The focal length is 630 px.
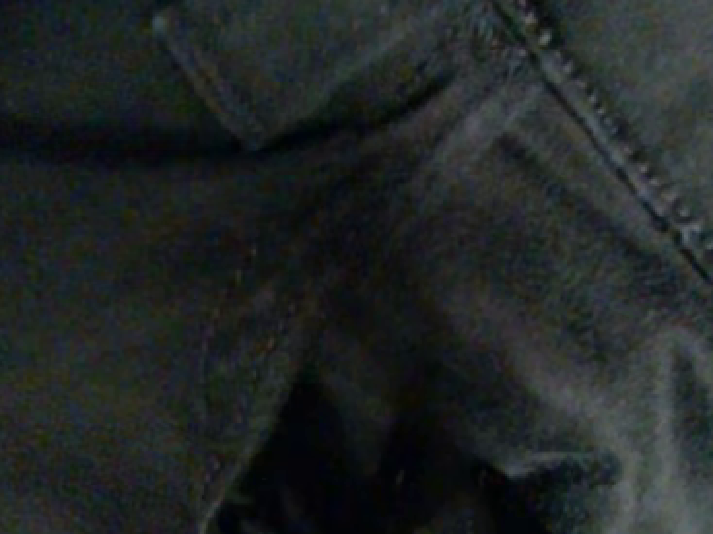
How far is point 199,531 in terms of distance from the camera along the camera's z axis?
9.8 cm

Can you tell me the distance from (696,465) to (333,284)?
6.0 centimetres

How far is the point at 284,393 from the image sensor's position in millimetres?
91

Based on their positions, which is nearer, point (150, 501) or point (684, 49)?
point (684, 49)

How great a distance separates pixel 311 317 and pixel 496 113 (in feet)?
0.12

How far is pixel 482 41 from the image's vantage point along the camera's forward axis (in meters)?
0.08

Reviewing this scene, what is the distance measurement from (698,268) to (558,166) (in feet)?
0.08

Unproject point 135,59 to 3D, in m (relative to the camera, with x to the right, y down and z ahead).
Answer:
(-0.028, -0.026, 0.084)

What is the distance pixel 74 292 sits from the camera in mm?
93

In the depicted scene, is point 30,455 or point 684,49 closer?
point 684,49

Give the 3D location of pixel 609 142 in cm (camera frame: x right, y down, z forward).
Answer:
(3.3, -1.6, 8.0)

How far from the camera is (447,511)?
75mm

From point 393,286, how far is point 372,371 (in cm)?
1.3

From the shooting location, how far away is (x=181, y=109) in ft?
0.28

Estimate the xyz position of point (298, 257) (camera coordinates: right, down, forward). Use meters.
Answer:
(-0.008, -0.001, 0.088)

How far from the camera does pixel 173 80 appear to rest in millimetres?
84

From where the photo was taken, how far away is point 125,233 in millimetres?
90

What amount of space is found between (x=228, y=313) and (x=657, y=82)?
2.58 inches

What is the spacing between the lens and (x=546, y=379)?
0.283 feet

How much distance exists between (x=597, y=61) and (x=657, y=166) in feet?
0.05
